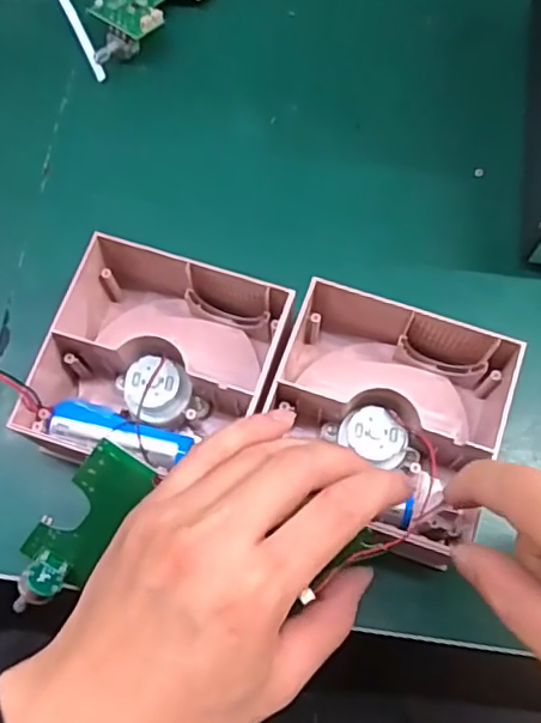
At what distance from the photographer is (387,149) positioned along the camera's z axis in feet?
1.26

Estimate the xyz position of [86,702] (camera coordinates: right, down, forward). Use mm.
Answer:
(-61, 113, 219)

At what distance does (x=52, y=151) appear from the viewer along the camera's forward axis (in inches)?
15.41

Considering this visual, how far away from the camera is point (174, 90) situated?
0.40m

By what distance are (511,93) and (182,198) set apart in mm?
196

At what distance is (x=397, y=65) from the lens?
1.309 feet

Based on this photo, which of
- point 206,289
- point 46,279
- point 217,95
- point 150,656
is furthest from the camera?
point 217,95

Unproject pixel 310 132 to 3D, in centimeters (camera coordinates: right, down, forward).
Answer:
(2.3, -13.0, 39.1)

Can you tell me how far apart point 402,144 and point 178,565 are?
27.1 cm

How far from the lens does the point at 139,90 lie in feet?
1.33

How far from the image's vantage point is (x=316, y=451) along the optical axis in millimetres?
262

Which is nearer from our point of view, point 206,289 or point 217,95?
point 206,289

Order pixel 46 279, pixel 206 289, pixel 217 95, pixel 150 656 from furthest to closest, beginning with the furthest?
pixel 217 95 > pixel 46 279 > pixel 206 289 > pixel 150 656

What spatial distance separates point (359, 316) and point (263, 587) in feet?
0.49

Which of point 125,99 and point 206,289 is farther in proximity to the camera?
point 125,99

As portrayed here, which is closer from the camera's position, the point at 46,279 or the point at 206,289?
the point at 206,289

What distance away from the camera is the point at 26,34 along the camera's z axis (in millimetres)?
419

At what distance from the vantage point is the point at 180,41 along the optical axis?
413 mm

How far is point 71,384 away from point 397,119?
0.766 ft

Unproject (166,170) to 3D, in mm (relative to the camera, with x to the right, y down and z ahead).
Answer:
(-59, -108, 387)

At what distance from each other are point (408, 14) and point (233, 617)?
0.36 m

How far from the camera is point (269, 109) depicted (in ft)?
1.30

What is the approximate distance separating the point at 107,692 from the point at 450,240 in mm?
277
